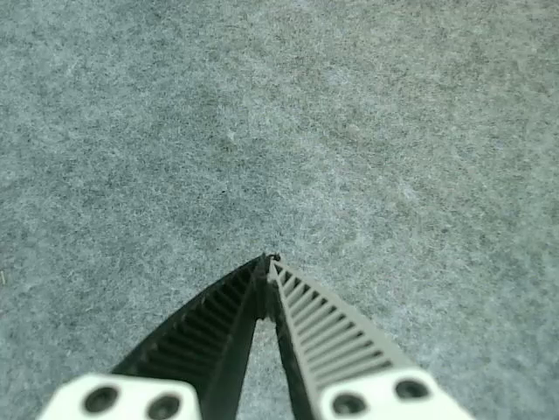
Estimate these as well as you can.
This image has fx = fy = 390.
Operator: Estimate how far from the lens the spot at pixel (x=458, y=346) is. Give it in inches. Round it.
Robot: About 7 in
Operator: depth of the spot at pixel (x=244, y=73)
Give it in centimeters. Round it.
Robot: About 20 cm
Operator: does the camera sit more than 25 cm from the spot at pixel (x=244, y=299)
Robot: No
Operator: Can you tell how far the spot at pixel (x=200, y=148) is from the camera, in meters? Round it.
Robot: About 0.19 m
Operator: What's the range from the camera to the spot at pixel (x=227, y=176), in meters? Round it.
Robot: About 0.19 m
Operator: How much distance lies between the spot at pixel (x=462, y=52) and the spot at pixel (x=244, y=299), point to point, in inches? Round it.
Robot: About 7 in
